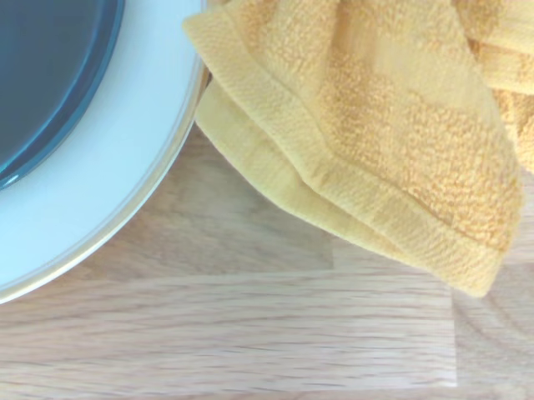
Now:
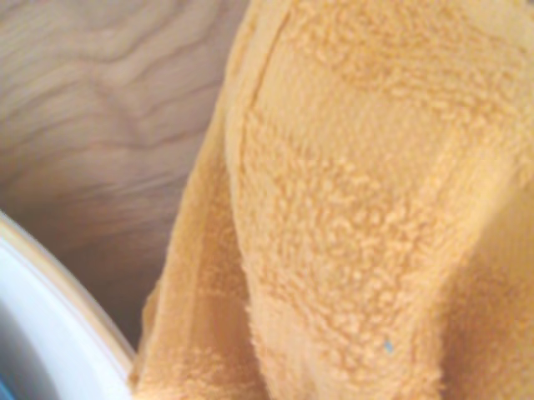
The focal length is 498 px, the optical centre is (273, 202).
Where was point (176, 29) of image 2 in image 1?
out of view
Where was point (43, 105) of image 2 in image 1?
out of view
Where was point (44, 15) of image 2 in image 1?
out of view
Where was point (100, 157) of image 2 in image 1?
out of view
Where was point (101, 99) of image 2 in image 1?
out of view
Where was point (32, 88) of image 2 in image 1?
out of view
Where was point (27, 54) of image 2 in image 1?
out of view
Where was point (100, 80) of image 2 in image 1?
out of view
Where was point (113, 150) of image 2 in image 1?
out of view
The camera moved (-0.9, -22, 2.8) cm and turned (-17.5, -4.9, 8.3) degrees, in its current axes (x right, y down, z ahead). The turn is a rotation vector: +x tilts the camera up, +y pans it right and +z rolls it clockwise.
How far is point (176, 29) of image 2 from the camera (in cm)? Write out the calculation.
Same point in image 1: out of view, so can't triangulate
Depth ≈ 13.0 cm
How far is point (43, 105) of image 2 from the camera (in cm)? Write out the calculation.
Same point in image 1: out of view, so can't triangulate
Depth ≈ 13.8 cm
